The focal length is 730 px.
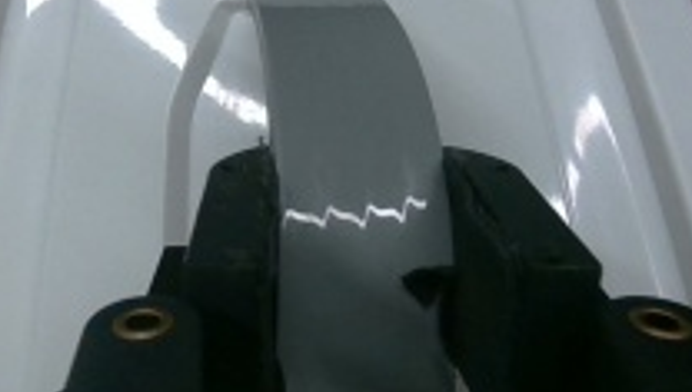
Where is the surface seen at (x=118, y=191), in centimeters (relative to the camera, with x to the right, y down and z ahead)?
(-4.9, -0.1, 15.3)

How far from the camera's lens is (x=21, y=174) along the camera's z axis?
15.6cm

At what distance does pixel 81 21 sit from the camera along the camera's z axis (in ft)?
0.555

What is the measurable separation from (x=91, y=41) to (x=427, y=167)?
0.357 ft

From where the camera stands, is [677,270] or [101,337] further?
[677,270]

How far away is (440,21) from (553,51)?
27 mm

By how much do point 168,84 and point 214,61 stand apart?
0.012 metres

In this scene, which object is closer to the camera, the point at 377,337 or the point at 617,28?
the point at 377,337

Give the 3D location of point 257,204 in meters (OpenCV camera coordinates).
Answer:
(-0.011, 0.001, 0.086)

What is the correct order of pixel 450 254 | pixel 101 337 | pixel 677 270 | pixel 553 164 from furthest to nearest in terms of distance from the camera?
pixel 553 164 > pixel 677 270 > pixel 450 254 > pixel 101 337

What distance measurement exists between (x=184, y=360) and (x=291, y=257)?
0.93 inches

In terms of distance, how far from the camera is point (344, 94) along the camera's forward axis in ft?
0.312

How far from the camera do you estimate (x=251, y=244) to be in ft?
0.253

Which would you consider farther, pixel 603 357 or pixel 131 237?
pixel 131 237

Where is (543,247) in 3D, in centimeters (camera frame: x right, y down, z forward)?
(2.0, 0.5, 7.6)

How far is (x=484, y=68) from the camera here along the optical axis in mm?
166

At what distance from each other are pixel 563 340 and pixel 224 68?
0.362 feet

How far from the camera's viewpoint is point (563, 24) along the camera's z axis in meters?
0.169

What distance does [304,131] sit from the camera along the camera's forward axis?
0.091 m

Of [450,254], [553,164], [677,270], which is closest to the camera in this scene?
[450,254]

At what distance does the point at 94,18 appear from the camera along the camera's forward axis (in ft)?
0.555

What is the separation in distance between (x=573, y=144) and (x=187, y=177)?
0.268 feet

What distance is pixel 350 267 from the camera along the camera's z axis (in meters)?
0.086
